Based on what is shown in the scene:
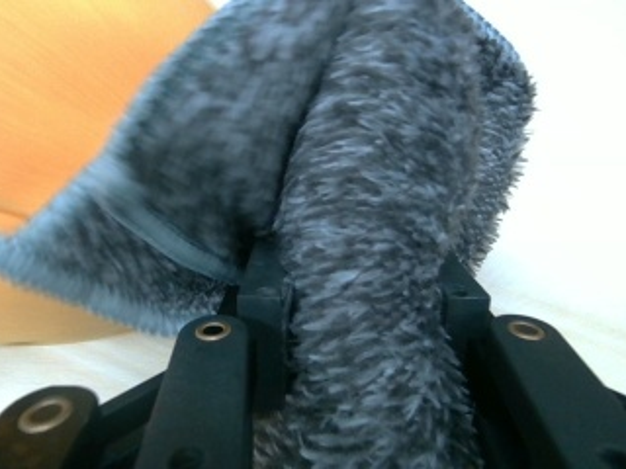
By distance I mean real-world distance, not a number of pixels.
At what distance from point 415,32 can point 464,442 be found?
7.2 cm

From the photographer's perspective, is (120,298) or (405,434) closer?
(405,434)

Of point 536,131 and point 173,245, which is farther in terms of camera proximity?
point 536,131

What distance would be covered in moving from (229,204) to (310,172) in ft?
0.066

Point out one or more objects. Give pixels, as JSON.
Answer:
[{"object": "orange plush", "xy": [10, 118]}]

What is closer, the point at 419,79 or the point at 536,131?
the point at 419,79

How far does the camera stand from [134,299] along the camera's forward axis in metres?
0.089

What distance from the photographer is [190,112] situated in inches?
3.16

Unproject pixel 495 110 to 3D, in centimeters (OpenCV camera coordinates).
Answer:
(4.4, -3.0, 10.3)

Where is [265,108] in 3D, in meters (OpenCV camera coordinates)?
(-0.009, -0.025, 0.083)

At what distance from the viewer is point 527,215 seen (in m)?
0.169

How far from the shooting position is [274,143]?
0.280ft

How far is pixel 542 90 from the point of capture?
18.9cm

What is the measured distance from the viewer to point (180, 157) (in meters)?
0.083

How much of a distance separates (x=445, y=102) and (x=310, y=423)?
0.062 meters

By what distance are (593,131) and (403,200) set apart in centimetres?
15.5

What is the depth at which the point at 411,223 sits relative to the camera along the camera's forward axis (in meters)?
0.076

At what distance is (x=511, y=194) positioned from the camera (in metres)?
0.171
